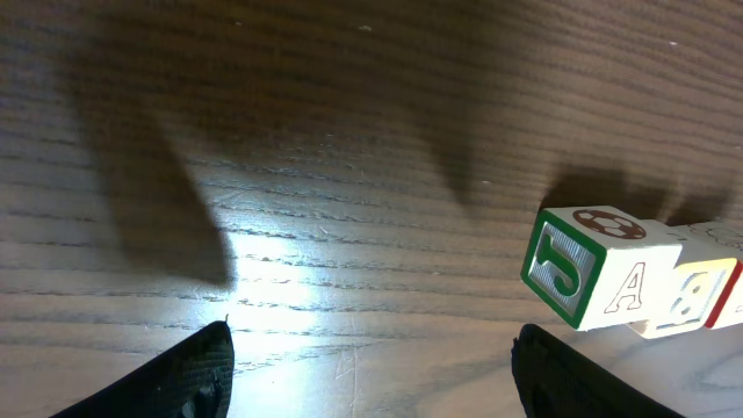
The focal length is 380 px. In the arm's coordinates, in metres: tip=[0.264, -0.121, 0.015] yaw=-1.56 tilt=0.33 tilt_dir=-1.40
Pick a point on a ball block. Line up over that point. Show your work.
Ball block: pixel (597, 261)
Spot straight below the gripper: (344, 284)
Gap right in the picture ≈ 0.055 m
Gap up in the picture ≈ 0.019 m
Picture right, in the arm's axes = (cos(yaw), sin(yaw)) = (cos(-1.56), sin(-1.56)) = (0.011, -1.000)
Picture up, in the arm's axes = (-sin(yaw), cos(yaw)) = (1.000, 0.011)
Move = gap right × picture right + gap up × picture up = 0.055 × (0.011, -1.000) + 0.019 × (1.000, 0.011) = (0.020, -0.055) m
New position = tip + move = (0.264, -0.121) + (0.020, -0.055) = (0.284, -0.176) m
Length of the move = √(0.020² + (-0.055)²) = 0.059 m
Lined up already (within 0.02 m)? 0.059 ≥ 0.02, so no
